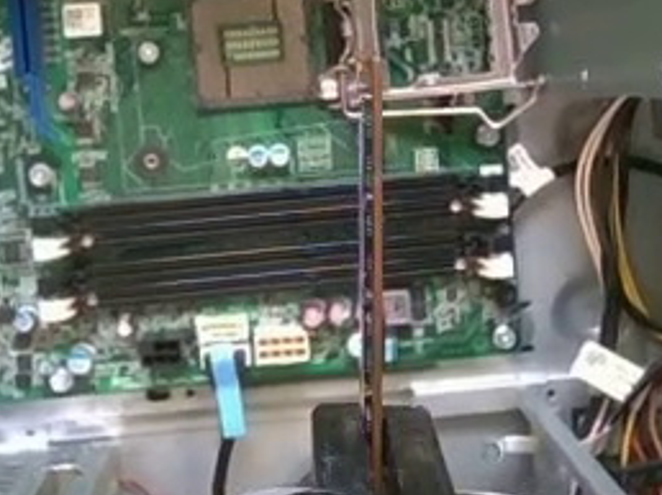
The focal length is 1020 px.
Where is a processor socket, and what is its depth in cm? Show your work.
Pixel: (250, 39)
Endpoints: (194, 49), (310, 42)
Apparent span = √((310 − 194)² + (49 − 42)²) = 116 px
Physical span ≈ 4.0 cm
Distance from the camera = focal length × physical span ÷ apparent span = 1020 × 4.0 ÷ 116 = 35.2 cm
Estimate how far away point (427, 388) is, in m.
0.367
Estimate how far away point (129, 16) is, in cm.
35.2
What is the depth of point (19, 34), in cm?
34.2
